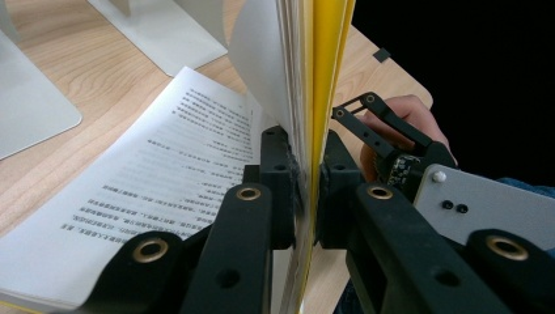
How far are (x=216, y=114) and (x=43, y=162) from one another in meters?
0.138

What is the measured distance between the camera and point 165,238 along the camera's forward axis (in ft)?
0.206

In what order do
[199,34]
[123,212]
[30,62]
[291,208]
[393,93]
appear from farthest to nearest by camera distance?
[393,93]
[199,34]
[30,62]
[123,212]
[291,208]

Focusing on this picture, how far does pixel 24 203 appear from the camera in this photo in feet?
0.595

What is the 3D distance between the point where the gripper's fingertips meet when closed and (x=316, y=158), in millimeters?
19

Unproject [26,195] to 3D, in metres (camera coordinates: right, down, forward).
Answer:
(-0.164, 0.025, 0.184)

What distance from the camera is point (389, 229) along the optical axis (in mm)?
63

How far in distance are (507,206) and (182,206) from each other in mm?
205

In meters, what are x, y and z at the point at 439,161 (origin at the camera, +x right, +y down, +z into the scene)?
(0.109, 0.003, 0.190)

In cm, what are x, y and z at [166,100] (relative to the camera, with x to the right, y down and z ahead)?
(-10.2, -5.3, 26.2)

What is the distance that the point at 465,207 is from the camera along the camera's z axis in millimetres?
150

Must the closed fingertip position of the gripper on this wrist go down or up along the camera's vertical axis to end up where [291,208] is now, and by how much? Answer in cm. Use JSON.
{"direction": "down", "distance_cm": 2.0}

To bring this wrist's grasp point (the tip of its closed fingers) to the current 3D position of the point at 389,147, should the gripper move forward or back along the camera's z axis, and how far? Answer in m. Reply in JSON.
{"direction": "forward", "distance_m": 0.088}

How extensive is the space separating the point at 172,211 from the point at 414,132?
0.184 metres

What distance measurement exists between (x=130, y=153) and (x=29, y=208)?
70 millimetres

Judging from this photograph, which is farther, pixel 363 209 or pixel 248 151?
pixel 248 151

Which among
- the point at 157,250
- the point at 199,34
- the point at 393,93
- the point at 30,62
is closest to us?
the point at 157,250

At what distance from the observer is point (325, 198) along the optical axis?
87 millimetres

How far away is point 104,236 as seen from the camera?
0.189 metres

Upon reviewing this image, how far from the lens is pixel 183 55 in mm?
296

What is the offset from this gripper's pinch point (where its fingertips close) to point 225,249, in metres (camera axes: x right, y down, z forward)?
(-0.015, 0.023, -0.050)

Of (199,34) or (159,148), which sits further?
(199,34)

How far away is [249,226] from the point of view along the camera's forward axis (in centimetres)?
6.5

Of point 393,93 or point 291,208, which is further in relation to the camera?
point 393,93

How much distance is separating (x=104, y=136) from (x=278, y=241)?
0.197 m

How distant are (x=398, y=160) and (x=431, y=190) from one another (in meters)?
0.040

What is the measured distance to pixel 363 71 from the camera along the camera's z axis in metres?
0.430
